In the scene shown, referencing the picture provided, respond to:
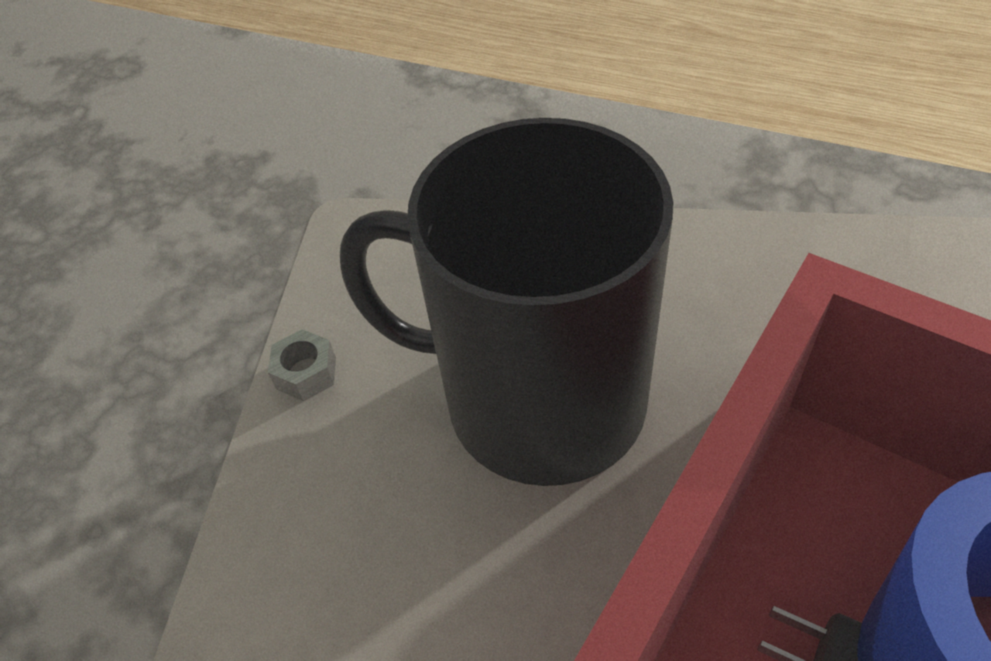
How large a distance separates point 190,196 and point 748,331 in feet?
0.978

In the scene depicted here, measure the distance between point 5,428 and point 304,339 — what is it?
13.7 centimetres

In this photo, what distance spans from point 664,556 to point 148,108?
42.1 centimetres

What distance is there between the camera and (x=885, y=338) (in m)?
0.285

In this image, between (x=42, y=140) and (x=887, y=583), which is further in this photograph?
(x=42, y=140)

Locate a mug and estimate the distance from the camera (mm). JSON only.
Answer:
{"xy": [533, 239], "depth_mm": 336}

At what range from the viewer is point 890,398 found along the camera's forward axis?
0.304m

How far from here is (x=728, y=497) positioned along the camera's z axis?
25.6 centimetres

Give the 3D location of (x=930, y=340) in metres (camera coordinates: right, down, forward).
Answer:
(0.143, 0.003, 0.275)

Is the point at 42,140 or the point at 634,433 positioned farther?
the point at 42,140

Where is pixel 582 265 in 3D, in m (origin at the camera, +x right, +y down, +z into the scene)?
(0.036, -0.027, 0.342)

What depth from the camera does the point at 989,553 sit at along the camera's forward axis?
0.842 ft

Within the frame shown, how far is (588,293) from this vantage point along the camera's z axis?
24.2cm

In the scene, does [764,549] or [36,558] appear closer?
[764,549]

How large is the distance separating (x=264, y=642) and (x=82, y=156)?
0.317 meters

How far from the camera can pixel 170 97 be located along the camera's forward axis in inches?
19.98

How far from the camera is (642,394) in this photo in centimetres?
31.3

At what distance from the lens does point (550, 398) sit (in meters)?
0.280
